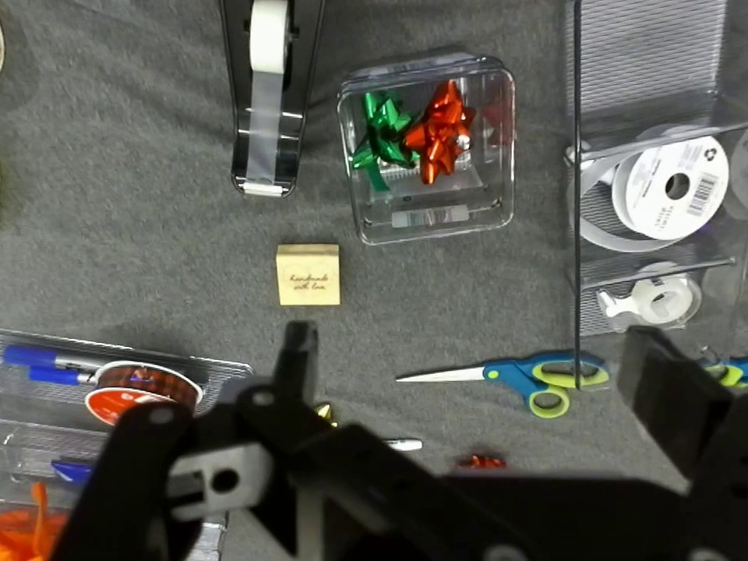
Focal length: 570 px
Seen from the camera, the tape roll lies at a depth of 19.7 inches.
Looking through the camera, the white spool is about 16.8 inches away.
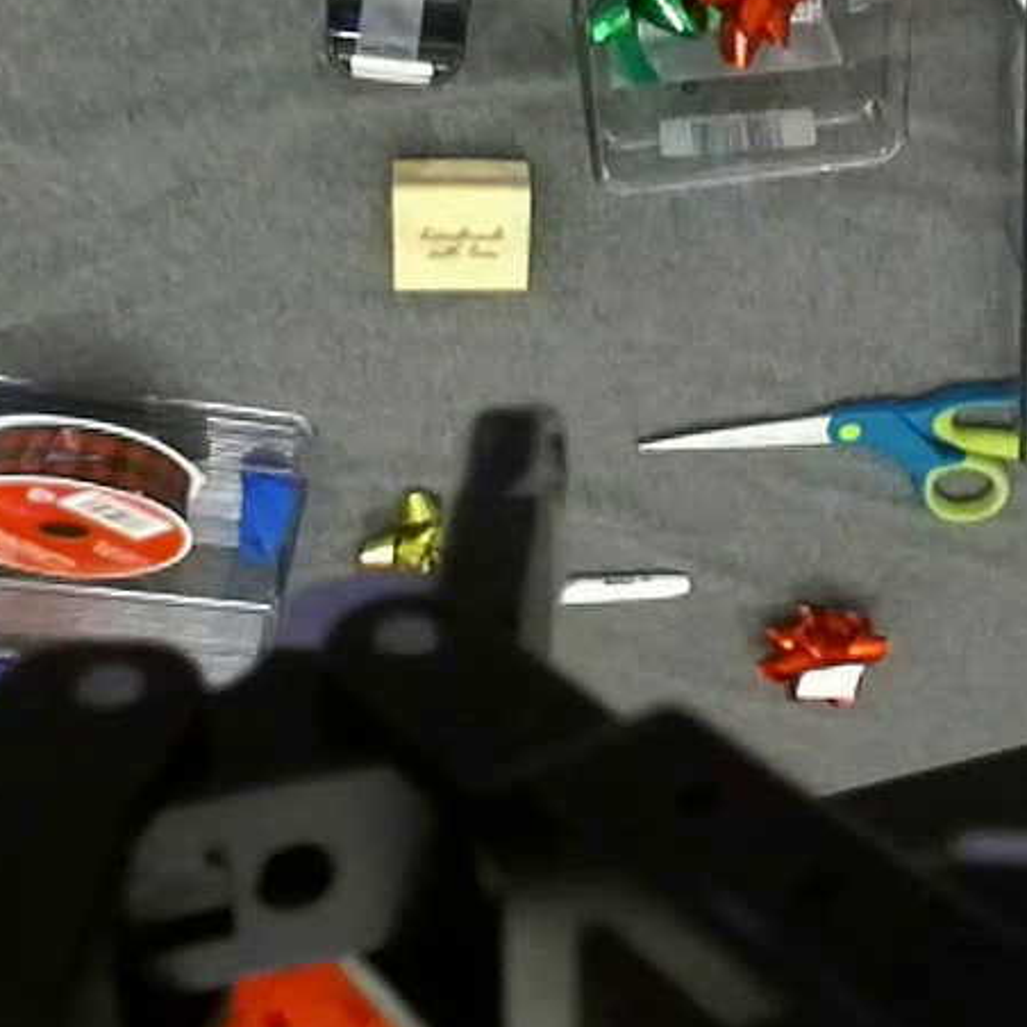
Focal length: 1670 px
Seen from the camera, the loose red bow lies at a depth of 33.0 inches.
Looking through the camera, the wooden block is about 25.2 inches away.
